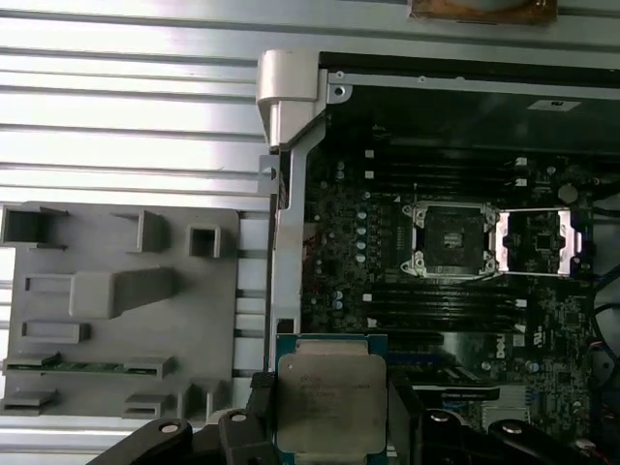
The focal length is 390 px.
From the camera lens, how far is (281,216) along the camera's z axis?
236 mm

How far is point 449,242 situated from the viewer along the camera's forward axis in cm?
37.4

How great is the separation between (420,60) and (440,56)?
214 millimetres

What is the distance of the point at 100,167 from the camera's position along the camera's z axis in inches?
15.39

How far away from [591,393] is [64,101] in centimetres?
60.7

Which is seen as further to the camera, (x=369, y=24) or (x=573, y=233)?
(x=369, y=24)

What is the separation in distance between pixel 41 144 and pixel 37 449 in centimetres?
30.4

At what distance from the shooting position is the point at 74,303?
0.239 m

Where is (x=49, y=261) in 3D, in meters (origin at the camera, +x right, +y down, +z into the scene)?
(-0.255, 0.024, 0.377)

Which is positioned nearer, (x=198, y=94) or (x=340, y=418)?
(x=340, y=418)

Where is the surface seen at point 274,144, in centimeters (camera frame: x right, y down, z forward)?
(-2.0, -5.6, 23.4)

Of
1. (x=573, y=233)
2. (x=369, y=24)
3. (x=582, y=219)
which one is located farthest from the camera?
(x=369, y=24)

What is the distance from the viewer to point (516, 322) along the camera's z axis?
37.2 centimetres

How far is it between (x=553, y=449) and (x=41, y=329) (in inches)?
16.39

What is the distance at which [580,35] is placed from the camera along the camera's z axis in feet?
1.358

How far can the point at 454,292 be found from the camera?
0.373 metres

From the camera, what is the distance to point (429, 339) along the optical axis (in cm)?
37.0

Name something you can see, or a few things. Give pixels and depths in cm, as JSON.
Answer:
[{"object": "cpu", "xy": [329, 397], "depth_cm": 14.9}]
